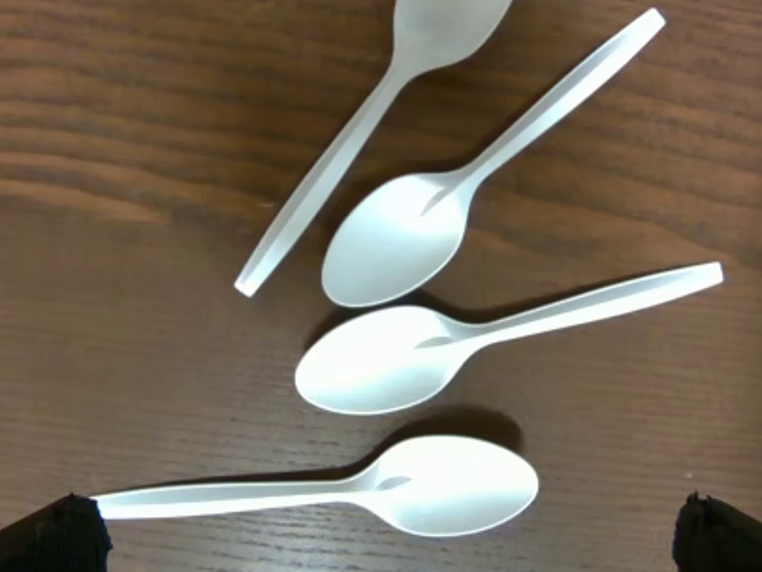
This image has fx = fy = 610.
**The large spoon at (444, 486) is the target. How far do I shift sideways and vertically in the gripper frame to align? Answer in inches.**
1 right and 3 down

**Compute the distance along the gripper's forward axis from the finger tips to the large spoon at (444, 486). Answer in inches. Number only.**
4

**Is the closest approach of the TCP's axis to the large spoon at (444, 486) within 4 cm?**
no

